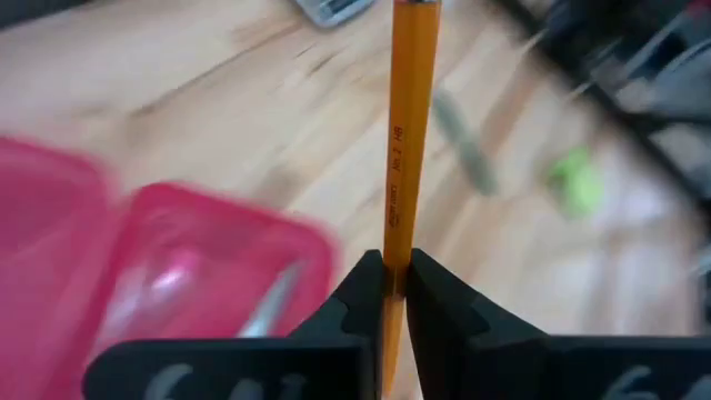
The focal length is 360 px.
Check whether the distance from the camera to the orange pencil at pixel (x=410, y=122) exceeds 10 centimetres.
no
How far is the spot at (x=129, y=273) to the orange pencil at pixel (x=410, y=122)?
approximately 23.0 centimetres
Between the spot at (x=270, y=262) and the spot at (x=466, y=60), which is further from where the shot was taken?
the spot at (x=466, y=60)
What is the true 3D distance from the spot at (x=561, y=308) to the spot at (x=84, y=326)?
approximately 41.9 centimetres
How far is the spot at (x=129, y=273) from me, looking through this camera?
approximately 22.7 centimetres
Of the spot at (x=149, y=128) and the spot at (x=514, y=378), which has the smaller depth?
the spot at (x=514, y=378)
